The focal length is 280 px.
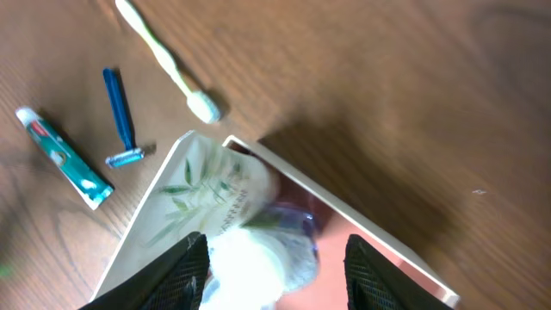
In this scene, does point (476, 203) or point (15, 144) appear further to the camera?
point (15, 144)

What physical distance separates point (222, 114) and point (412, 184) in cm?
21.0

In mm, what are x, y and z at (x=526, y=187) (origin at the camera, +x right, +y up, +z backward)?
(239, -32, -260)

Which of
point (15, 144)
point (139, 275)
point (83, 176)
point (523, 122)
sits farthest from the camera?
point (15, 144)

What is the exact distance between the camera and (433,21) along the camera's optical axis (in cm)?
27.3

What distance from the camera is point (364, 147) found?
284mm

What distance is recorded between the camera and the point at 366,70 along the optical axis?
0.931ft

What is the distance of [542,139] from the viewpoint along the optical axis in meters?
0.258

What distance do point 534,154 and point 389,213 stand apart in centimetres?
14.2

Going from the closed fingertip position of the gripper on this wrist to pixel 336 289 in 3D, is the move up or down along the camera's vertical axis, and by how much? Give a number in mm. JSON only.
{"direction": "down", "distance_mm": 105}

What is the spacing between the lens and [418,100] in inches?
10.85

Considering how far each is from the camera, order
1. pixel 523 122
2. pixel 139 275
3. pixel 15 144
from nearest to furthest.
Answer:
pixel 139 275
pixel 523 122
pixel 15 144

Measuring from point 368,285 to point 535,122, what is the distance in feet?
0.972

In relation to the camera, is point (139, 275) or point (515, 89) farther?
point (515, 89)

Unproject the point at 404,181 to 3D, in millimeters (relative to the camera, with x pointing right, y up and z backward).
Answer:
(131, -27, -277)

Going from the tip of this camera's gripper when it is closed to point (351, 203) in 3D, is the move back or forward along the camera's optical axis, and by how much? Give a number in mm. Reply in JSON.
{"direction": "forward", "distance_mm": 190}

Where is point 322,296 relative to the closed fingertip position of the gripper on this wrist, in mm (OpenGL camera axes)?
(51, -113, -193)

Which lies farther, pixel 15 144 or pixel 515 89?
pixel 15 144

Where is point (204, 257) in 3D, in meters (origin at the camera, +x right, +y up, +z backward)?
(-0.023, -0.035, -0.094)

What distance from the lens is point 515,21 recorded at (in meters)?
0.262

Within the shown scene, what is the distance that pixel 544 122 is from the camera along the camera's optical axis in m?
0.258

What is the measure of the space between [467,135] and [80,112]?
428 mm

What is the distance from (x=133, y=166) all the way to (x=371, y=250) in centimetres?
31.0

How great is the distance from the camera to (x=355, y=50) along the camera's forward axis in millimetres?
285

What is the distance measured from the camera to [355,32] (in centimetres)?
28.5

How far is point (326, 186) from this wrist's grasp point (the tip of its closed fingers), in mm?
202

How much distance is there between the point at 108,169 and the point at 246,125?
174mm
